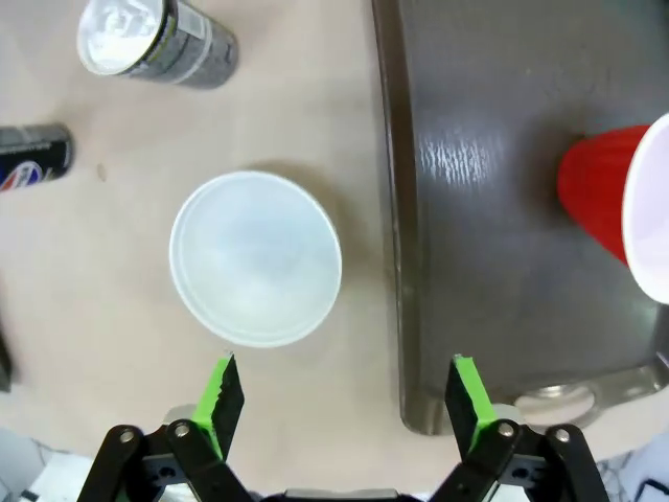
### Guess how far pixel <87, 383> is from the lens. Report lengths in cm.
around 34.0cm

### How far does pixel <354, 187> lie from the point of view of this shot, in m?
around 0.255m

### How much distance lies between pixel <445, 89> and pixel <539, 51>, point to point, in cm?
around 7.7cm

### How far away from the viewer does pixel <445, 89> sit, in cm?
around 22.7cm

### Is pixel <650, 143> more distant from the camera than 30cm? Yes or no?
no

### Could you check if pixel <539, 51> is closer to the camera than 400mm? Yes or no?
yes

